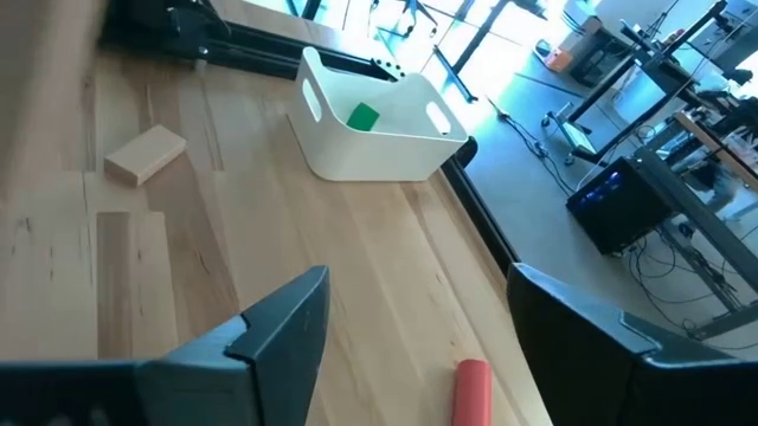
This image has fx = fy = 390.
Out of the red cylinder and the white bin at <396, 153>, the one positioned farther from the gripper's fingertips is the white bin.
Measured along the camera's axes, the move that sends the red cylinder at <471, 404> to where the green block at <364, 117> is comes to 10.1 cm to the left, 28.4 cm up and 18.7 cm forward.
